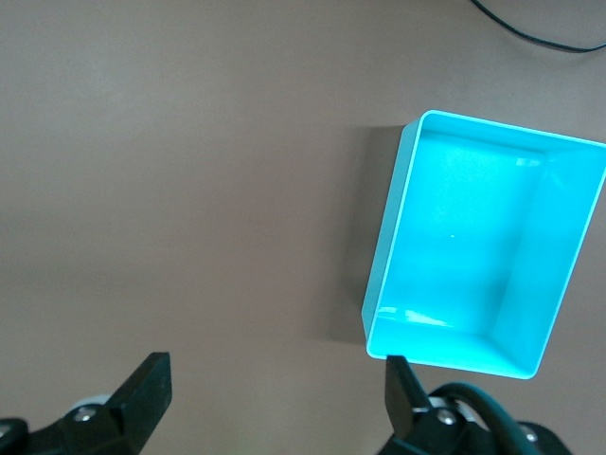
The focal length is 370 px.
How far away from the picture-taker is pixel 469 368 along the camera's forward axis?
19.46 inches

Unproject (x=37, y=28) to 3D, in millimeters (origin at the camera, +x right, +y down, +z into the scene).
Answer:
(-356, -266, 483)

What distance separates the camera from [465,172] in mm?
536

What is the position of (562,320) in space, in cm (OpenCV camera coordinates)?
(42.2, 15.0, 59.4)

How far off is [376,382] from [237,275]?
0.292 m

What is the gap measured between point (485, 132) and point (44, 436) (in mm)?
521

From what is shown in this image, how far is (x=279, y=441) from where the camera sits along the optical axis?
0.626 metres

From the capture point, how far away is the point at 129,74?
1.634ft

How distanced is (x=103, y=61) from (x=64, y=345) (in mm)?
437

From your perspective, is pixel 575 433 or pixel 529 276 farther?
pixel 575 433

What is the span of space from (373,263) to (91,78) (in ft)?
1.571

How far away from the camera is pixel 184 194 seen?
53.4 centimetres

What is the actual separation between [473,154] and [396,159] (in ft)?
0.374

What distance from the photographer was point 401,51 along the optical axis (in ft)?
1.644

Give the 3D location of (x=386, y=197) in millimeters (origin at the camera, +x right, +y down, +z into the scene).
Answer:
(121, -46, 543)

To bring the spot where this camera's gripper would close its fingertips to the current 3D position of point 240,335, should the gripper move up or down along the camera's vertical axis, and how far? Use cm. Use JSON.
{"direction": "down", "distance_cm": 10.9}

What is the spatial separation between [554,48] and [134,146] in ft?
1.982

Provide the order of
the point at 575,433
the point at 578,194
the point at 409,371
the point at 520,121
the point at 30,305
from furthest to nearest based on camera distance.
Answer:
1. the point at 575,433
2. the point at 30,305
3. the point at 520,121
4. the point at 578,194
5. the point at 409,371

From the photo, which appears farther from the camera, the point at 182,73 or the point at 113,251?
the point at 113,251

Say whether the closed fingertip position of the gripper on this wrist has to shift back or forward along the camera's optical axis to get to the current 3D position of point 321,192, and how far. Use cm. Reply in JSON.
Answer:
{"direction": "forward", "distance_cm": 37.5}

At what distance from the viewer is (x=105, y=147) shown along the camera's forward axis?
0.518 m

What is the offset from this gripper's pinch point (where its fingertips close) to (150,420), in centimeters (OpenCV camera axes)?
(-4.5, 0.9, -3.4)

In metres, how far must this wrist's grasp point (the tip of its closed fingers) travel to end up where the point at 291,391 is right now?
0.490

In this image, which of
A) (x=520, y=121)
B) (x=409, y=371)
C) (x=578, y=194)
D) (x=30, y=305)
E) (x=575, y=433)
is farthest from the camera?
(x=575, y=433)

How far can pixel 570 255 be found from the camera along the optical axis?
1.529 feet

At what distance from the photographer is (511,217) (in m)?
0.552

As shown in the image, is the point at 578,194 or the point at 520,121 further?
the point at 520,121
